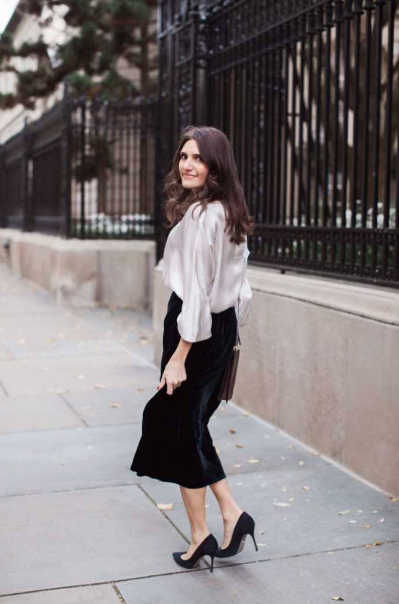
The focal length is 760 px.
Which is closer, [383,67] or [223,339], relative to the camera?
[223,339]

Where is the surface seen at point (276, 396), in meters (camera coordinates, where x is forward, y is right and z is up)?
(5.66, 0.57, -0.70)

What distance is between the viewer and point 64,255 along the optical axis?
1235 centimetres

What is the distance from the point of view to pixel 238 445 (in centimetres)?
527

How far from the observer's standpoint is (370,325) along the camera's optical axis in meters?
4.46

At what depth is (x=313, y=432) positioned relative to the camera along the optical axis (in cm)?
516

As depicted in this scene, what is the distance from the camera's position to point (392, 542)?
3774 mm

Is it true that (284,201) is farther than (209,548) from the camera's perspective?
Yes

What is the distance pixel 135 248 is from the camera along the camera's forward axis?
12.3 metres

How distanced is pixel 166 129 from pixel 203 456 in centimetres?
747

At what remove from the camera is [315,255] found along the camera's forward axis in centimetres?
537

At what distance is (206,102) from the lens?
281 inches

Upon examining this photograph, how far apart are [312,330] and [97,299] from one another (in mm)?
7757

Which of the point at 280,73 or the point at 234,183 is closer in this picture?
the point at 234,183

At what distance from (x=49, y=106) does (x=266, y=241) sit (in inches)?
1069

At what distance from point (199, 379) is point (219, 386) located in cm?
16

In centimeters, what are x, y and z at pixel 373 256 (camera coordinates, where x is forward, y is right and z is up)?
(470, 107, 28)

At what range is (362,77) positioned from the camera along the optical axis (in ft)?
34.8

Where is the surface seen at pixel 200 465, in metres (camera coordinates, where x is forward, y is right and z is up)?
(3.36, 0.00, -0.72)

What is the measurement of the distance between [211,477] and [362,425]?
1.47 meters

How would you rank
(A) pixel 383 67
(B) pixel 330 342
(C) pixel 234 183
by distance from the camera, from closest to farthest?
(C) pixel 234 183
(B) pixel 330 342
(A) pixel 383 67

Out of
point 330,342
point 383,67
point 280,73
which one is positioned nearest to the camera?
point 330,342

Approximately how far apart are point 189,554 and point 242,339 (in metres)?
2.86
